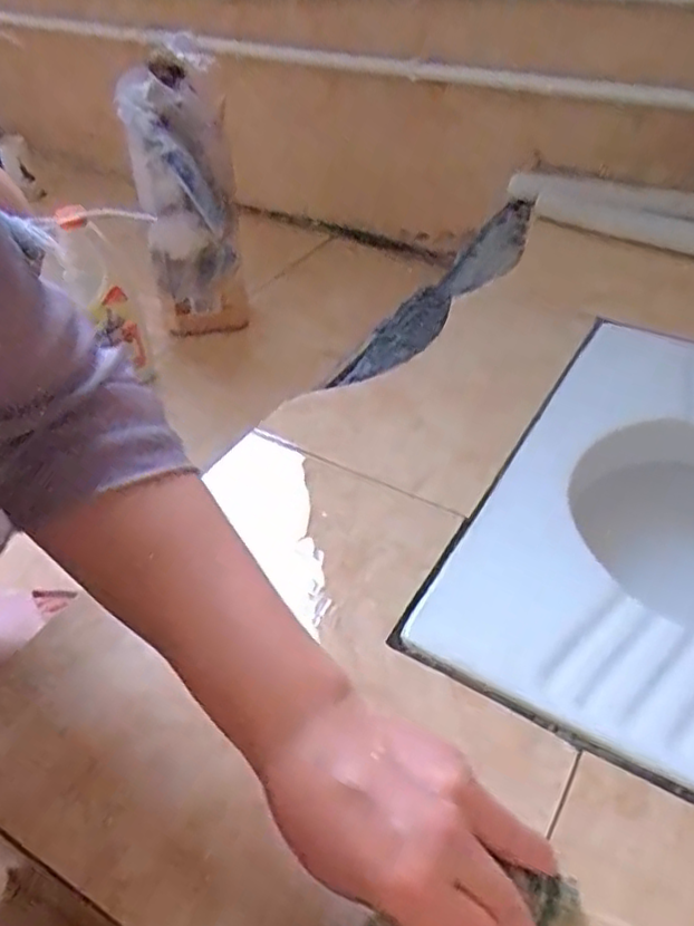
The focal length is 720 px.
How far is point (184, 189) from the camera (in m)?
0.847
